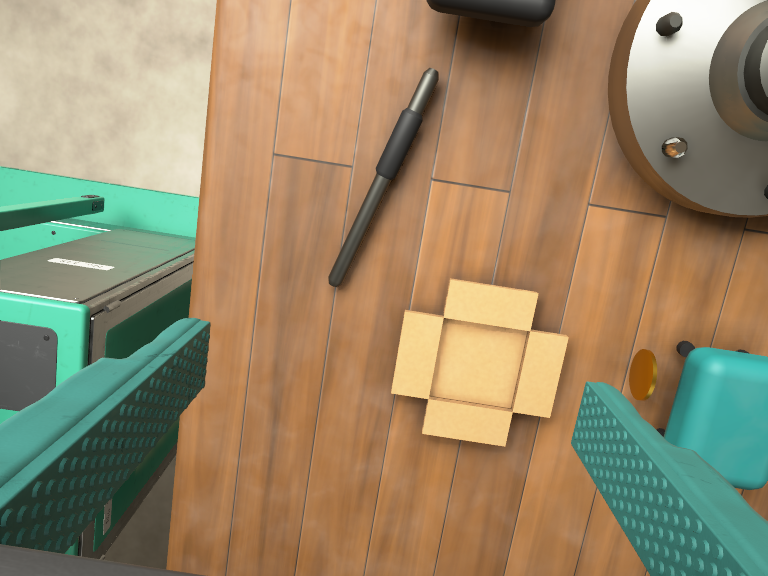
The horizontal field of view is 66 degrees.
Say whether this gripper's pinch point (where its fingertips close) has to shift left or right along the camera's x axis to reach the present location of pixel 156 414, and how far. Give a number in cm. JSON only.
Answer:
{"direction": "left", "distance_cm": 6.4}

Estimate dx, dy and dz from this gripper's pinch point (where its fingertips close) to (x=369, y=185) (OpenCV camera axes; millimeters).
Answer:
(-18, -136, 395)

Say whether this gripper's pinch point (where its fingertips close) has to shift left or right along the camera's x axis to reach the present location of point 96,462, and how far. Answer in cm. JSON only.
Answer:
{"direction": "left", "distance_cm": 6.4}

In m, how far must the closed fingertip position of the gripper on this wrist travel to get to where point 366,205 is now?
0.40

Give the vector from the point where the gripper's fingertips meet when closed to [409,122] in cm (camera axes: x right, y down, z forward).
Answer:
(2.1, -19.0, 35.9)

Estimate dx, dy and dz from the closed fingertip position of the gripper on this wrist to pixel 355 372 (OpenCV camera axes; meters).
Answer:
(-0.034, 0.058, 0.437)

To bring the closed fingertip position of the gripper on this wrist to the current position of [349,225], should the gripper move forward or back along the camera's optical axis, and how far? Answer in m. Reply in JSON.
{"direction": "forward", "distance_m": 0.404}

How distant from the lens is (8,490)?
9.9 cm

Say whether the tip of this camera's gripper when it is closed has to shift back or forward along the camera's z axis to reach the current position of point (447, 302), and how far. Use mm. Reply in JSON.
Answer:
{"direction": "forward", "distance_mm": 401}

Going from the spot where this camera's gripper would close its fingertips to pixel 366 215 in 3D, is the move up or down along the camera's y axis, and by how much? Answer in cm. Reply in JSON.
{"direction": "up", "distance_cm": 10.5}

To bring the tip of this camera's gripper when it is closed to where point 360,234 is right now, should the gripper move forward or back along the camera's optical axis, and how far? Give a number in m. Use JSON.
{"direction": "forward", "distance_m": 0.389}

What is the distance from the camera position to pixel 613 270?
2.013ft

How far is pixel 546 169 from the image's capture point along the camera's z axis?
23.36 inches

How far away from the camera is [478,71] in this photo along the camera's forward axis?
22.64 inches

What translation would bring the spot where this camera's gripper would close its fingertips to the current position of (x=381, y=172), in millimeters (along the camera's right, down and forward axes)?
(-6, -145, 372)

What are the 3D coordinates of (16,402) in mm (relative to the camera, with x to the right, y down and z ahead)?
(-424, 132, 688)

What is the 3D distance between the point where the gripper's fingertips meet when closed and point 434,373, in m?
0.43

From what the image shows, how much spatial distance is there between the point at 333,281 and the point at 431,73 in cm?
22.2
